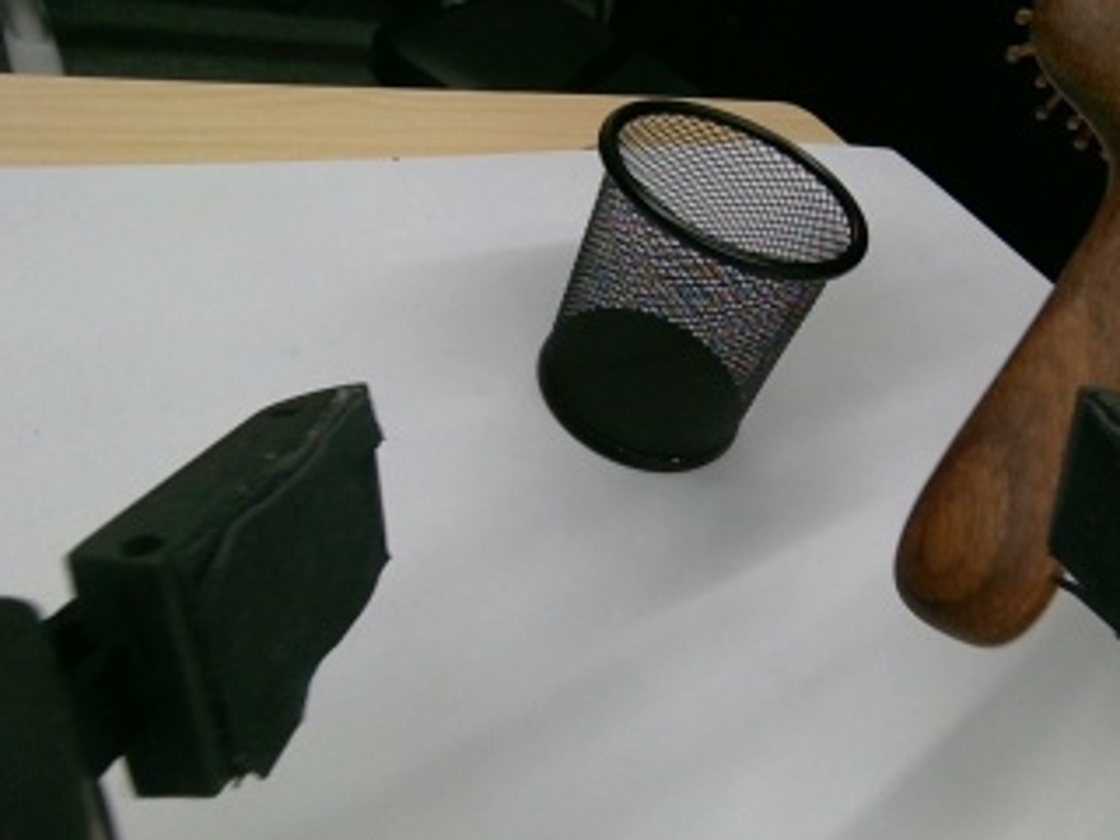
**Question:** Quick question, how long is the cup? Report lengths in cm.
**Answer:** 12.5 centimeters

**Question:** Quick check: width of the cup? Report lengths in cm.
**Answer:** 7.4 centimeters

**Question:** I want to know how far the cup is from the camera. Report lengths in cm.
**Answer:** 21.5 centimeters

